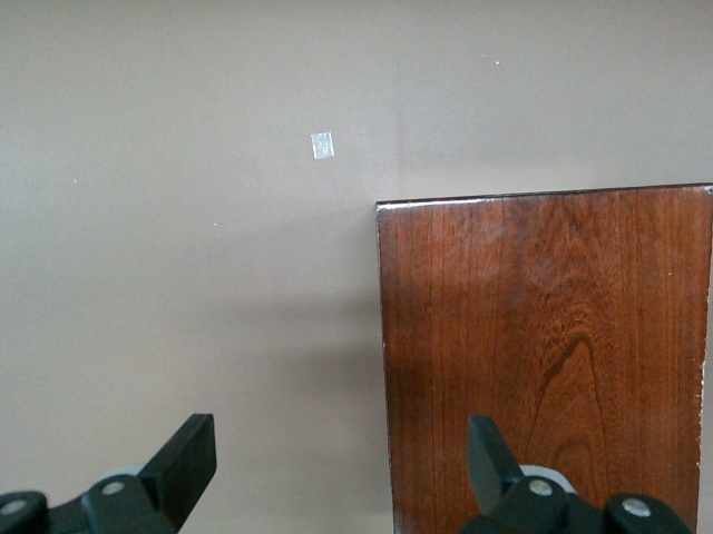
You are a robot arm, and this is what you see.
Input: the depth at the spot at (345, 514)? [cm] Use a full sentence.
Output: Relative to the camera, the spot at (345, 514) sits at a depth of 59.7 centimetres.
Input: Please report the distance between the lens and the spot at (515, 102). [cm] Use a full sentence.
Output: As far as I can tell, the spot at (515, 102) is 51.9 centimetres from the camera.
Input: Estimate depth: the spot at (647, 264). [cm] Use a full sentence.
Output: The distance from the camera to the spot at (647, 264) is 33.5 centimetres.
